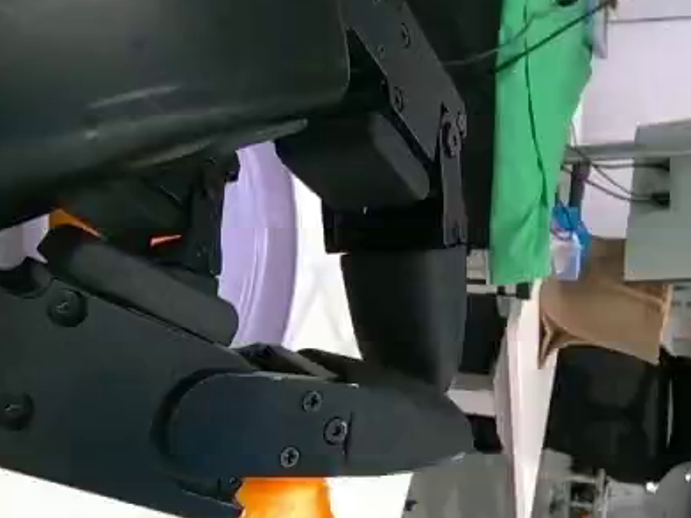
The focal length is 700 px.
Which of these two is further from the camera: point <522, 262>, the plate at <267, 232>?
point <522, 262>

